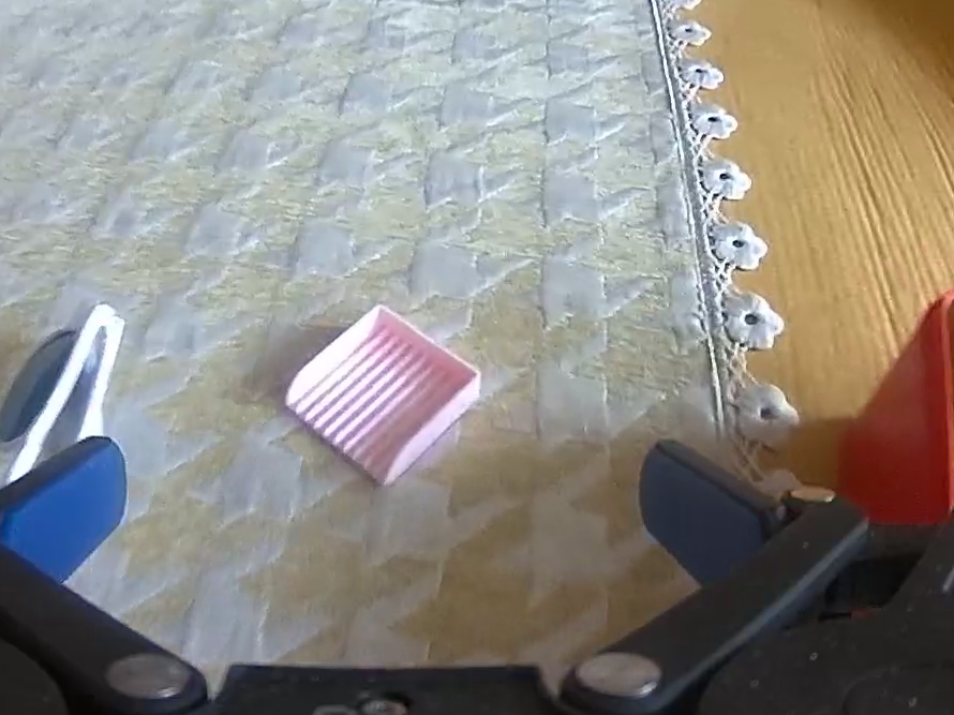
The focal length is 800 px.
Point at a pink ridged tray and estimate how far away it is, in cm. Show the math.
Location: (385, 392)
Edge pixels: (329, 446), (432, 340)
Span in the image = sqrt((432 - 329)**2 + (446 - 340)**2) = 148 px
Actual span ~ 4.4 cm
Depth = focal length * actual span / span in the image = 800 * 4.4 / 148 = 23.8 cm
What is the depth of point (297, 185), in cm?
30.4
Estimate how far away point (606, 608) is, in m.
0.186
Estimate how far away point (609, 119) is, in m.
0.316
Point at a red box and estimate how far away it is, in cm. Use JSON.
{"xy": [899, 419], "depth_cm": 16.7}
